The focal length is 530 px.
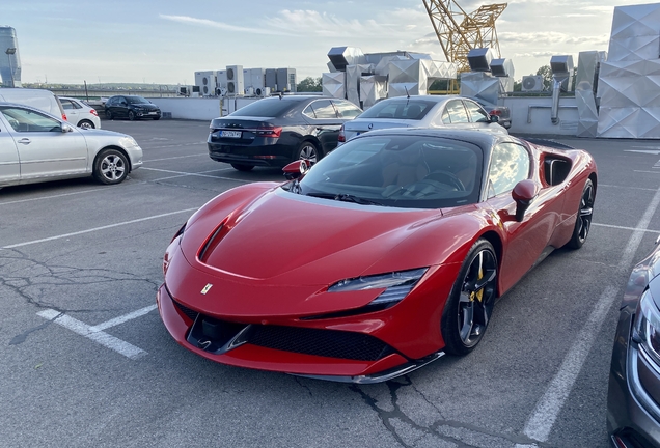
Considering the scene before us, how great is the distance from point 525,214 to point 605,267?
1.54 meters

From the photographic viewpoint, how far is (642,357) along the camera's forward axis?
1.89m

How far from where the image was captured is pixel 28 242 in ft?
18.3

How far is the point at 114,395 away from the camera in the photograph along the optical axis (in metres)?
2.70

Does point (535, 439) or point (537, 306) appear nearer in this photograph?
point (535, 439)

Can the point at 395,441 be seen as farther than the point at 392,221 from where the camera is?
No

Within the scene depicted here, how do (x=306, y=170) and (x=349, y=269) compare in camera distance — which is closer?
(x=349, y=269)

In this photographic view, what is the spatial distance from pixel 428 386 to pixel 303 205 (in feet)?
4.54

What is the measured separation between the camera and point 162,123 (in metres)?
28.3

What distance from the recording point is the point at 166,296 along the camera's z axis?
3.14 meters

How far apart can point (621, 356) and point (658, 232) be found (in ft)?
15.2

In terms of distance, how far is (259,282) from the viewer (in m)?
2.68

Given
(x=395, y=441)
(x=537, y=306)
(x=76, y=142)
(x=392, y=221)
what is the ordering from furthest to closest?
1. (x=76, y=142)
2. (x=537, y=306)
3. (x=392, y=221)
4. (x=395, y=441)

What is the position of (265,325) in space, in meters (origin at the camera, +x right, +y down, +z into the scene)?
(-0.32, 0.49, 2.58)

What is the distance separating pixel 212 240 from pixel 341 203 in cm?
86

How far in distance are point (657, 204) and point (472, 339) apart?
5.80 meters

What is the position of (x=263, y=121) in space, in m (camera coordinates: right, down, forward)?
(-1.17, -1.79, 9.22)

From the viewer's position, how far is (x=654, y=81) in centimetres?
1802

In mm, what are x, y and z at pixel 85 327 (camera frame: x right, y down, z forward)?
(-1623, 686, 3498)

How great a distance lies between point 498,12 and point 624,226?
53.4 m

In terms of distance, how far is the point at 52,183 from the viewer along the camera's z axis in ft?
30.6

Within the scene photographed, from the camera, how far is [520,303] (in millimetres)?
3945

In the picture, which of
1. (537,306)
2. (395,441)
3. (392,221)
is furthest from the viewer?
(537,306)
